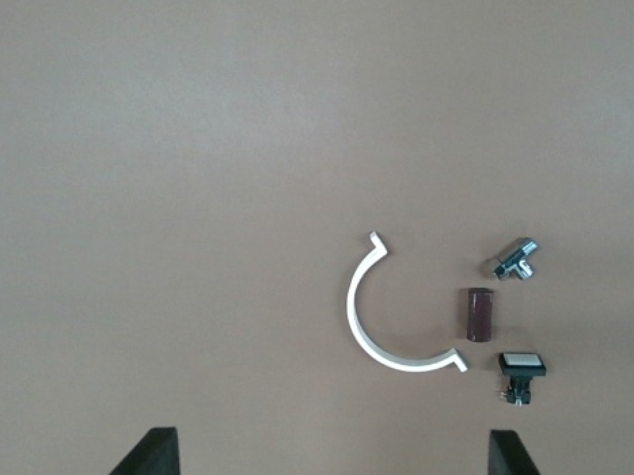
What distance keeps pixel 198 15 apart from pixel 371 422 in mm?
535

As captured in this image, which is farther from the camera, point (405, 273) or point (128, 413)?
point (128, 413)

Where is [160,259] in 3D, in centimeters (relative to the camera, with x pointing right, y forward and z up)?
(-19.3, 67.5, -2.9)

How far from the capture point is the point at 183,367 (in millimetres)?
691

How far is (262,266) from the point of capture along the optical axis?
0.66 metres

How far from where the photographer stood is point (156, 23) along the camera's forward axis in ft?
2.09

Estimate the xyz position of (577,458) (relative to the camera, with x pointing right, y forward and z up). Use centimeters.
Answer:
(33.3, 63.0, -28.2)

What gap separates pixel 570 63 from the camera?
57.3cm

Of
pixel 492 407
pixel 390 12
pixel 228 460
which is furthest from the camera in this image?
pixel 228 460

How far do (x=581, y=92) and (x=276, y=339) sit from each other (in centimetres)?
46.6

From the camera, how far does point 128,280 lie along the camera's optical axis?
0.69 m

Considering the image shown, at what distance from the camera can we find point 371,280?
0.64m

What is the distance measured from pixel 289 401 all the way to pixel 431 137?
0.37 metres

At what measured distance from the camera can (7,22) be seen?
0.66 m

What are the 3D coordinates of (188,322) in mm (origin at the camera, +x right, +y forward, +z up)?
(-163, 682, -108)

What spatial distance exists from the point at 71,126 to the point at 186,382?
346 millimetres

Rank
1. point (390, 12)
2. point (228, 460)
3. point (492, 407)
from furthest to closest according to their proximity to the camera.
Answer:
point (228, 460), point (492, 407), point (390, 12)

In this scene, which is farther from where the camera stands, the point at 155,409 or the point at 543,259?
the point at 155,409

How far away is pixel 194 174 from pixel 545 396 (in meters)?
0.51

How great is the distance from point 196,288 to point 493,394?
1.300 ft

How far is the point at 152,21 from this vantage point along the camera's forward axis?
2.089 feet

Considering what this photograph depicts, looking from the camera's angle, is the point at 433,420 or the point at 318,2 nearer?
the point at 318,2

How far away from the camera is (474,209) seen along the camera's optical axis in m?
0.61
